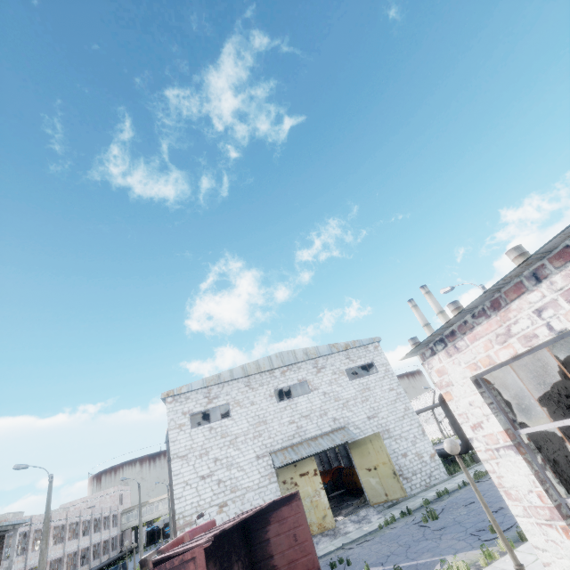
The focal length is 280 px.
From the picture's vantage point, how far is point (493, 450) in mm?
4078

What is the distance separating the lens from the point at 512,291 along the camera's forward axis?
3477mm

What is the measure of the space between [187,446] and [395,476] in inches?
552

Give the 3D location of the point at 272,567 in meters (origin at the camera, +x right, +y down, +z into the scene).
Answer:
(-0.49, 11.57, 11.66)

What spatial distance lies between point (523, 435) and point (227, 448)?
65.0 feet

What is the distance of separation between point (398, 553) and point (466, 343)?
40.8 ft

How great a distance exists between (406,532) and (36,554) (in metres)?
44.6

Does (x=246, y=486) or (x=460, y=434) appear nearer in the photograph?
(x=246, y=486)

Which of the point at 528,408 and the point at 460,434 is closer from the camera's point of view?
the point at 528,408

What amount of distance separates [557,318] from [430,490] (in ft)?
73.2

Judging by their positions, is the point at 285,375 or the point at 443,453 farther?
the point at 443,453

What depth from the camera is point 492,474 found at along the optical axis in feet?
13.7

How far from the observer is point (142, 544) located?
1432 inches

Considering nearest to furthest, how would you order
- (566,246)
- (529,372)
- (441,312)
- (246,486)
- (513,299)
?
1. (566,246)
2. (513,299)
3. (529,372)
4. (246,486)
5. (441,312)

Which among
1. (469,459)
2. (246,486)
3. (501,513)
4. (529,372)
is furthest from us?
(469,459)

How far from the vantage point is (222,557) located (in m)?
10.3

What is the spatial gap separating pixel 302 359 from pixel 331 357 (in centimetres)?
274

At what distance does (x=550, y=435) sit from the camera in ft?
14.4

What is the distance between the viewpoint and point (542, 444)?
4.29 meters

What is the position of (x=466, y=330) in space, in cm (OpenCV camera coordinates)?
(266, 67, 418)

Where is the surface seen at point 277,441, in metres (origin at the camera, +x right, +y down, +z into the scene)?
(-0.55, 11.26, 20.53)

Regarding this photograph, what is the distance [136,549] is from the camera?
188 ft

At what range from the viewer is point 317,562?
38.8 feet
